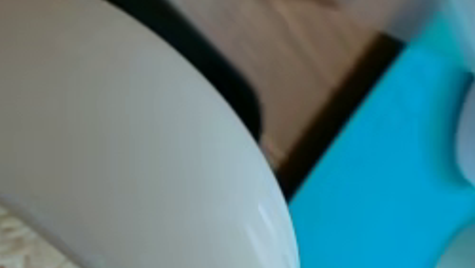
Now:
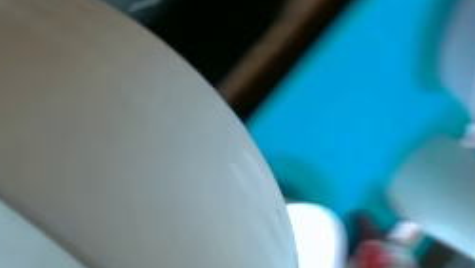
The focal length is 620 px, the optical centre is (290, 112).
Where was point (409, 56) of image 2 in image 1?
[425, 158]
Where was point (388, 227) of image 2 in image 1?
out of view
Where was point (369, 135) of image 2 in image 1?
[397, 240]
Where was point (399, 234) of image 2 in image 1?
out of view
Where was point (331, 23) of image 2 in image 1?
[328, 143]
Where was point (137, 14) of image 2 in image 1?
hidden
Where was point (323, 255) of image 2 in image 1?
out of view
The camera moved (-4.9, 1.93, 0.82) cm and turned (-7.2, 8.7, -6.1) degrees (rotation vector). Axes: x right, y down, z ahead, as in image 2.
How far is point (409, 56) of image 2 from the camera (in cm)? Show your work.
Match in image 1: (425, 158)
Lens distortion: small
Without the rotation = (425, 158) rotated by (7.2, -8.7, 6.1) degrees = (327, 89)
Parallax in x = 327 - 409 = -82 px
Pixels from centre = 327 - 290 = 37 px
Depth = (focal length * move right - pixels from centre * move ahead) / parallax = (620 * (-4.9) - 37 * 0.82) / (-82) = (-3038 - 30.34) / (-82) = -3068.34 / (-82) = 37.4 cm
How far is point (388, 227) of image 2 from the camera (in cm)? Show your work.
Match in image 1: out of view, so can't triangulate
Depth: about 48.2 cm
